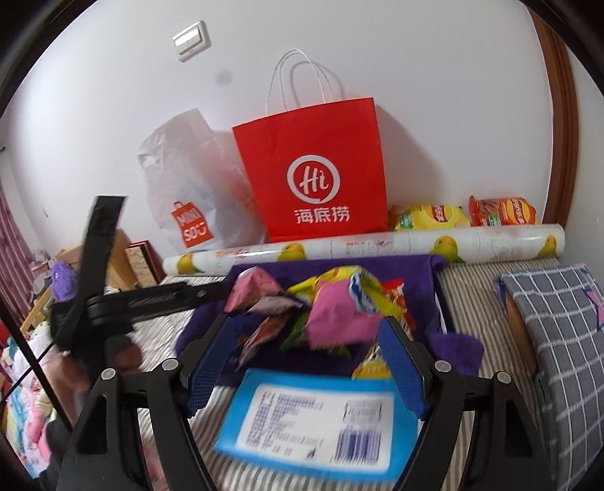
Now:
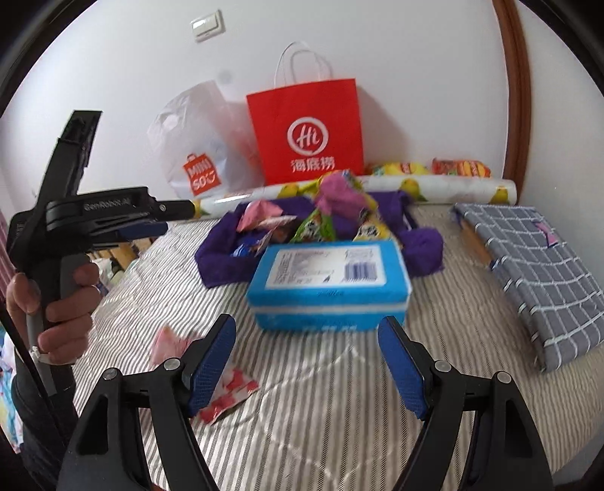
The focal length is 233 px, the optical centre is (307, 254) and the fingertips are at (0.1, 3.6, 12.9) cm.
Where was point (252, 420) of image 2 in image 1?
out of view
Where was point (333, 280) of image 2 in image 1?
[320, 457]
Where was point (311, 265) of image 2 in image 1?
[295, 425]
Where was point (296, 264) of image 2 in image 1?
[277, 417]
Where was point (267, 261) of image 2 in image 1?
[244, 395]
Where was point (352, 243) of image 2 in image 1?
[358, 384]
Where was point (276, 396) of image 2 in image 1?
out of view
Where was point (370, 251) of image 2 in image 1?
[380, 408]
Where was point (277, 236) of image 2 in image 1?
[269, 331]
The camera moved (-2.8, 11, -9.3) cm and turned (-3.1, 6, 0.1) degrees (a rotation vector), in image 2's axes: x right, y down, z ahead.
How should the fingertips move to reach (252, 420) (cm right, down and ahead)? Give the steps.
Same point in image 1: out of view, so can't triangulate
Depth ≈ 17.8 cm
Right of the camera ≈ -5.3 cm
Down from the camera ≈ 15.9 cm
Offset = (right, down, depth) - fingertips = (-5.3, 15.9, 17.8) - (0.1, 3.6, 12.9) = (-5.4, 12.3, 4.9) cm
Would closing now pinch that exact spot? no
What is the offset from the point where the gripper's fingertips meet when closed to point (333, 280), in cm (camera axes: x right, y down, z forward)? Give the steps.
Same point in image 1: (320, 457)
Lens distortion: too large to triangulate
Depth ≈ 21.8 cm
Right of the camera = (x - centre x) · depth / focal length = (333 - 307) · 21.8 / 233 = 2.4 cm
Down from the camera = (y - centre y) · depth / focal length = (280 - 254) · 21.8 / 233 = 2.4 cm
Offset = (right, down, depth) - fingertips = (2.4, 2.4, 21.8) - (0.1, 3.6, 12.9) = (2.3, -1.2, 8.9) cm
Would closing now pinch that exact spot? no
